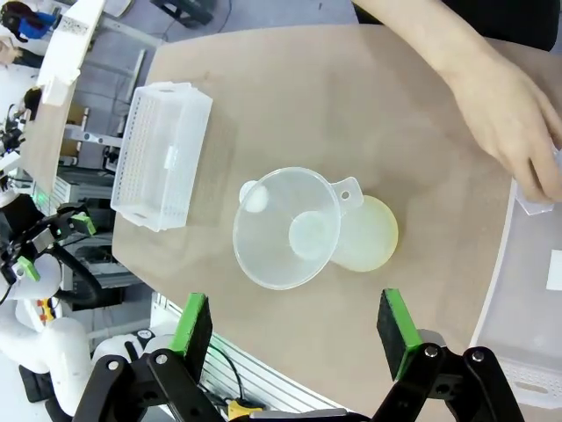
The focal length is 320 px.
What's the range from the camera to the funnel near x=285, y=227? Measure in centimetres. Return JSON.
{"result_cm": 30.6}
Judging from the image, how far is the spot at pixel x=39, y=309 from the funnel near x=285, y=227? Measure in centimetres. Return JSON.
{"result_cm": 182.8}
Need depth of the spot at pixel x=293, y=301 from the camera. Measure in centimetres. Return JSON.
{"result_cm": 49.6}
